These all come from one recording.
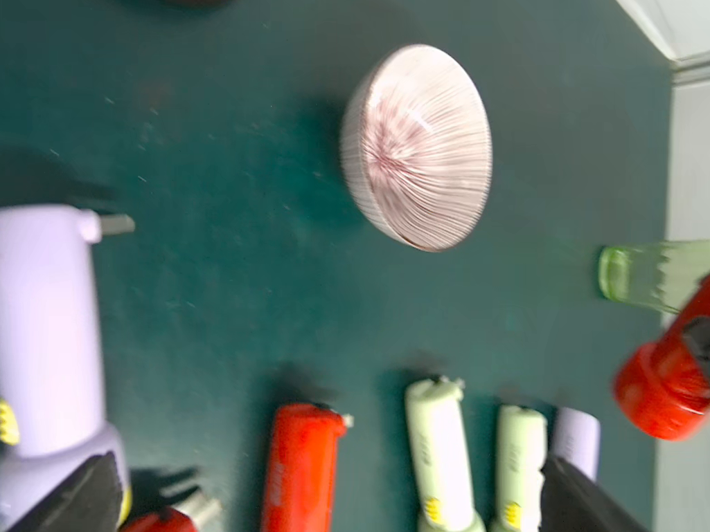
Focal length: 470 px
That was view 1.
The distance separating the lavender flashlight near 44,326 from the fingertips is 13.3 cm.
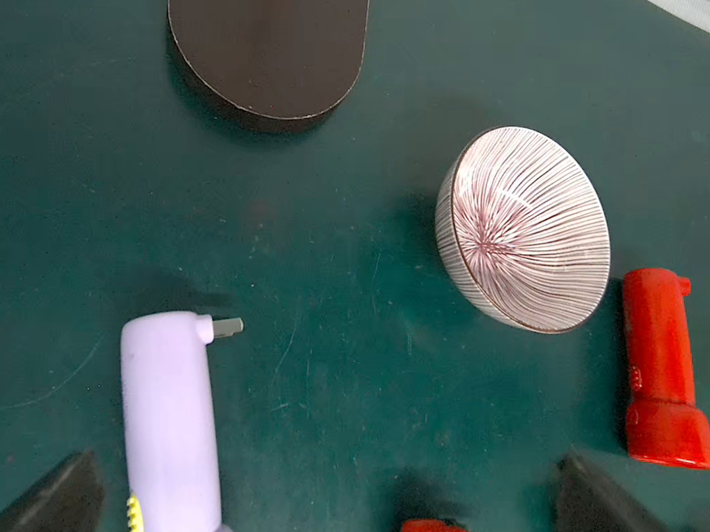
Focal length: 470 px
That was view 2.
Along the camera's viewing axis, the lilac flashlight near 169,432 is 19.0 cm out.
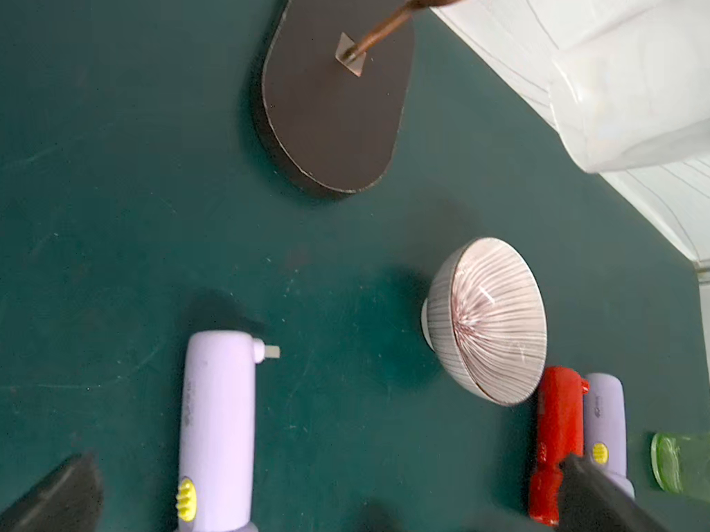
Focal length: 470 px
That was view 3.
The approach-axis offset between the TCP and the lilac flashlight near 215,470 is 8.5 cm.
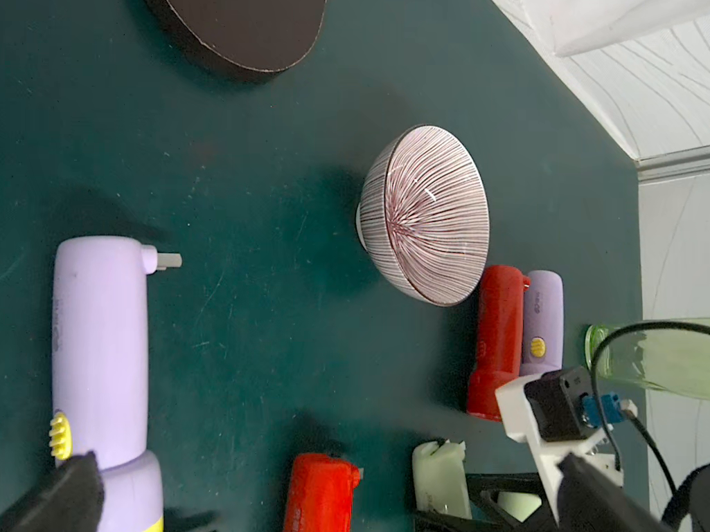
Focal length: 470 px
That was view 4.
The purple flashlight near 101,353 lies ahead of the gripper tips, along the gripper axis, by 8.2 cm.
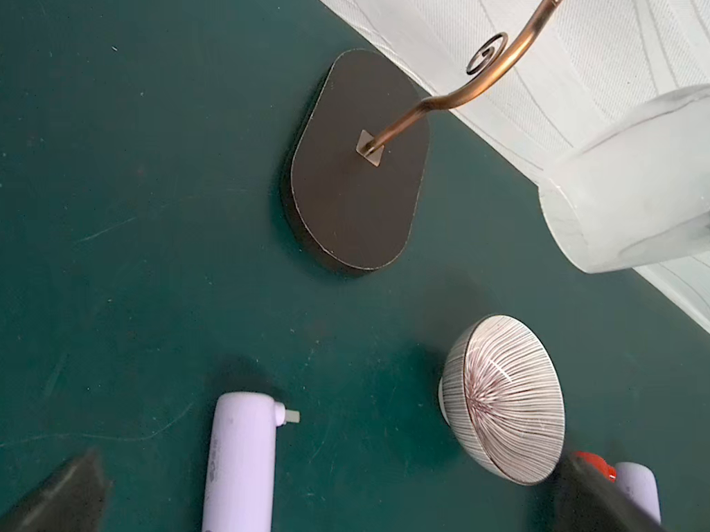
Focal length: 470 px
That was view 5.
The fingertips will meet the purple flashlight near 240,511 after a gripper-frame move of 4.6 cm left, 14.4 cm down and 8.9 cm forward.
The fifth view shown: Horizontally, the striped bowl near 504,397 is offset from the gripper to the right.
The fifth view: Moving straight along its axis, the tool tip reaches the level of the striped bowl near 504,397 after 22.4 cm.
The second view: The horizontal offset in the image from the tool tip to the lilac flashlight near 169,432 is 6.6 cm left.
